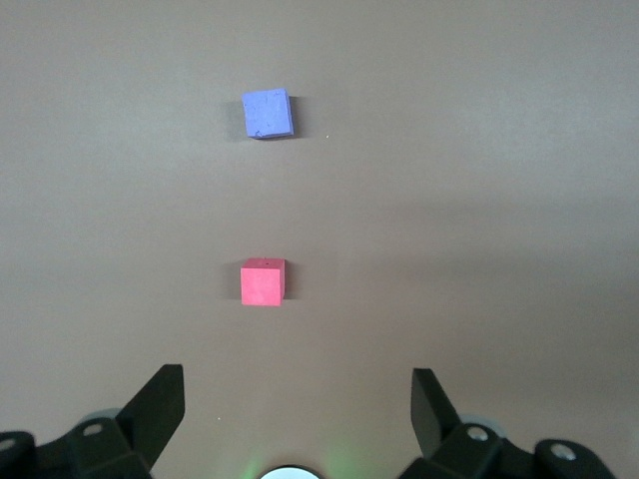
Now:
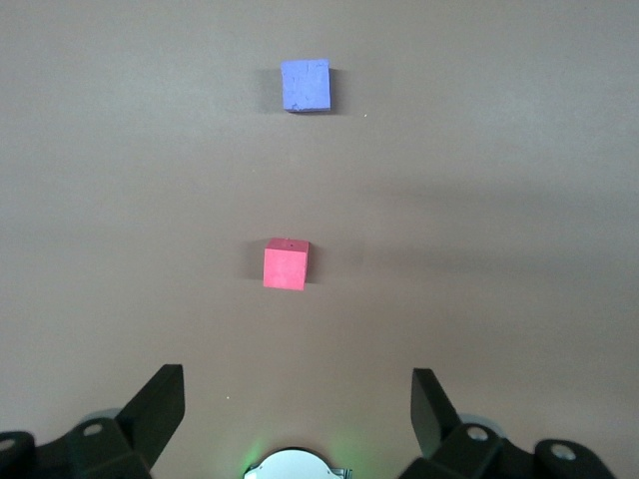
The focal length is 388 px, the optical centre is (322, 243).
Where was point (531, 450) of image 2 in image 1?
on the gripper
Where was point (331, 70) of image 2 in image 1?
[292, 97]
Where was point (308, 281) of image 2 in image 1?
[286, 298]
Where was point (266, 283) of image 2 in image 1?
[244, 302]
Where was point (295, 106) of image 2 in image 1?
[257, 133]
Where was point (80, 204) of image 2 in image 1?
[67, 239]
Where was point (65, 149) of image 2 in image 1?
[51, 188]
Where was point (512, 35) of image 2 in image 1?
[456, 53]
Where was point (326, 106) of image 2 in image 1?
[287, 130]
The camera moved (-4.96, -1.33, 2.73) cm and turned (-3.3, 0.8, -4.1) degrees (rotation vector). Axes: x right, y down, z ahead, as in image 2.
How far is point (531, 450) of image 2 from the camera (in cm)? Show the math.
In image 1: it moves with the camera, so can't triangulate
Depth by eye ≈ 68.3 cm
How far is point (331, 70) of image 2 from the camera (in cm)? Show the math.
In image 1: (292, 97)
Lens distortion: small
With the camera's turn undone = (292, 97) rotated by (3.3, -0.8, 4.1) degrees = (297, 69)
Disparity in x = 297 - 331 = -34 px
Pixels from centre = 297 - 322 = -25 px
Depth = (focal length * move right - pixels from centre * move ahead) / disparity = (388 * (-4.96) - (-25) * 2.73) / (-34) = (-1924.48 - (-68.25)) / (-34) = -1856.23 / (-34) = 54.6 cm
